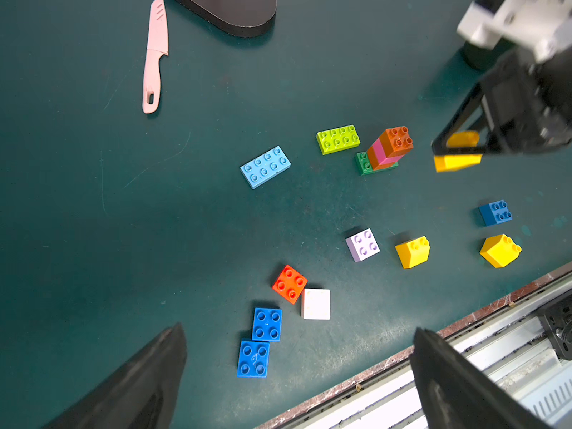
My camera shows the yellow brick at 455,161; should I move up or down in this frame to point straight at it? up
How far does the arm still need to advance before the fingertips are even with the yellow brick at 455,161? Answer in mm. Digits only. 185
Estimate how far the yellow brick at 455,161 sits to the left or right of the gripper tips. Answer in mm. right 165
